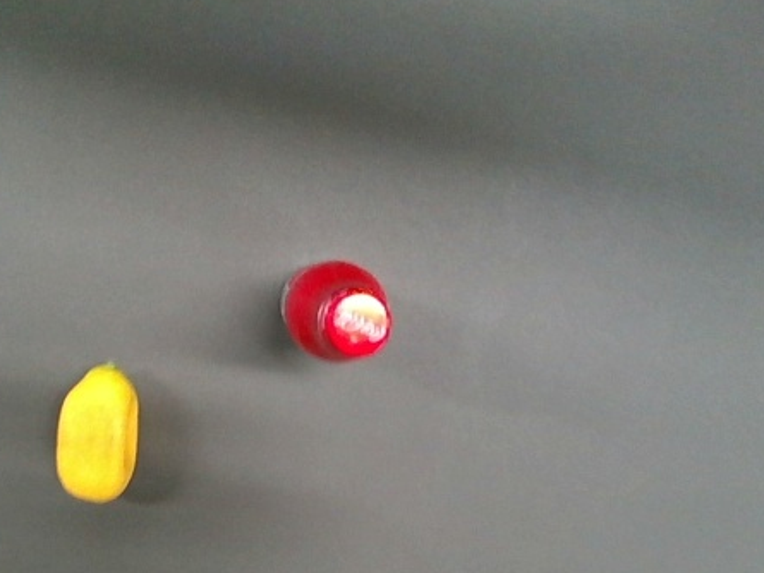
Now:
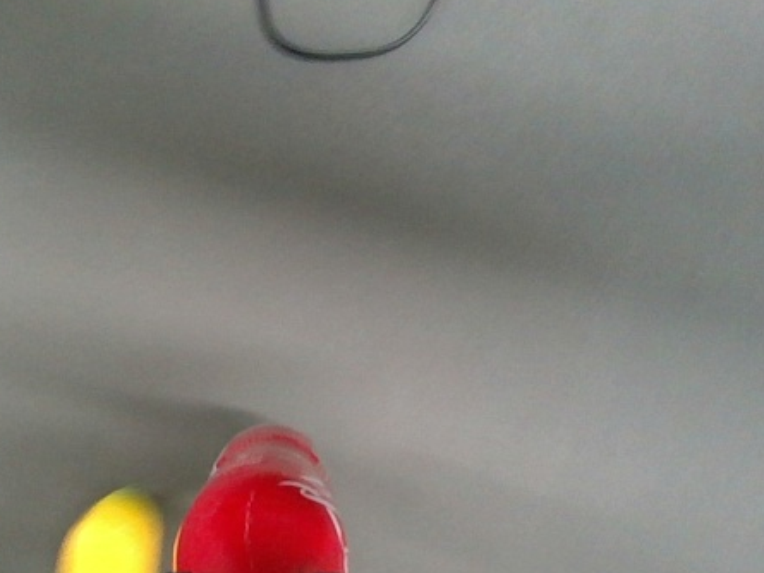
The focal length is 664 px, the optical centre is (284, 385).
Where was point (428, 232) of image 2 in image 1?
[361, 121]
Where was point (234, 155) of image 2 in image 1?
[186, 60]
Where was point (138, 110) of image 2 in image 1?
[96, 23]
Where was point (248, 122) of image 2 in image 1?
[196, 30]
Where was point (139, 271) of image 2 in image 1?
[106, 170]
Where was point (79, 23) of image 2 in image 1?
out of view
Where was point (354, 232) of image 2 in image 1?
[297, 124]
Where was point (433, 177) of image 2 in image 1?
[362, 72]
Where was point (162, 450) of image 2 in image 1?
[136, 336]
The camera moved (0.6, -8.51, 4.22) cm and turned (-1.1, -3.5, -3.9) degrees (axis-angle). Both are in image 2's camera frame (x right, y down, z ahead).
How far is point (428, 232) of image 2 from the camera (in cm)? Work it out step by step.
Same point in image 1: (361, 121)
Lens distortion: small
Without the rotation = (361, 121) rotated by (1.1, 3.5, 3.9) degrees = (422, 111)
Parallax in y = 111 − 232 = -121 px
Pixels from centre = 111 − 385 = -274 px
Depth = (focal length × move down − pixels from centre × move ahead) ÷ parallax = (664 × (-8.51) − (-274) × 4.22) ÷ (-121) = (-5650.64 − (-1156.28)) ÷ (-121) = -4494.36 ÷ (-121) = 37.1 cm
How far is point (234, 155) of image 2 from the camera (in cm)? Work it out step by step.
Same point in image 1: (186, 60)
Lens distortion: small
Without the rotation = (186, 60) rotated by (1.1, 3.5, 3.9) degrees = (249, 42)
Parallax in y = 42 − 155 = -113 px
Pixels from centre = 42 − 385 = -343 px
Depth = (focal length × move down − pixels from centre × move ahead) ÷ parallax = (664 × (-8.51) − (-343) × 4.22) ÷ (-113) = (-5650.64 − (-1447.46)) ÷ (-113) = -4203.18 ÷ (-113) = 37.2 cm
